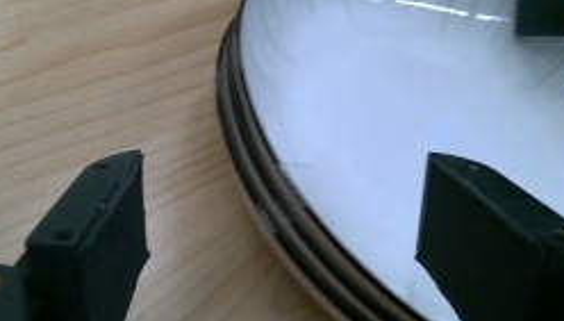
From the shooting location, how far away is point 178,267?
0.148 metres

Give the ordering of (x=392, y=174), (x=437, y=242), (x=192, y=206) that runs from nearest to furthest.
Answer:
(x=437, y=242), (x=192, y=206), (x=392, y=174)

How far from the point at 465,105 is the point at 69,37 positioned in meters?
0.169

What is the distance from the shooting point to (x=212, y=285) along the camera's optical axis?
14.9 cm

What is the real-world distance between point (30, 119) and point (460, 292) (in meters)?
0.138

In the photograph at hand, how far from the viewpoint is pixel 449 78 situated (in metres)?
0.230

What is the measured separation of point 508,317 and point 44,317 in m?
0.067

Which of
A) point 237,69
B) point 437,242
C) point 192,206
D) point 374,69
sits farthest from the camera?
point 374,69

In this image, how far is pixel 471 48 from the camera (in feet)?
0.765

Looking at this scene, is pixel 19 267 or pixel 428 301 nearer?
pixel 19 267

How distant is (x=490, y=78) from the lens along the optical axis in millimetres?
234

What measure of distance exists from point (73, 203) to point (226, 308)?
8.2 cm

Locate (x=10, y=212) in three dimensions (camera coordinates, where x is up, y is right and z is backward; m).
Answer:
(-0.015, -0.079, -0.138)

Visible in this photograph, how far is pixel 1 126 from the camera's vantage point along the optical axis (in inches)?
5.97

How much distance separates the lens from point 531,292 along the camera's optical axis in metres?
0.072

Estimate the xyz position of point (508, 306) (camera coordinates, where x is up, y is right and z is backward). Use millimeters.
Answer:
(-22, 33, -76)

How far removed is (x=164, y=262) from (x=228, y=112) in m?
0.050

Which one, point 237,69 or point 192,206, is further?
point 192,206

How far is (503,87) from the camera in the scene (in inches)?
9.21

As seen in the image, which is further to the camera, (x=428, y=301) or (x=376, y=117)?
(x=376, y=117)

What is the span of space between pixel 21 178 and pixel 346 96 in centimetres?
12.4

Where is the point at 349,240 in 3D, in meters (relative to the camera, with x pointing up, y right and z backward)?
(-0.026, 0.021, -0.164)

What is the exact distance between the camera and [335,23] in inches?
8.32
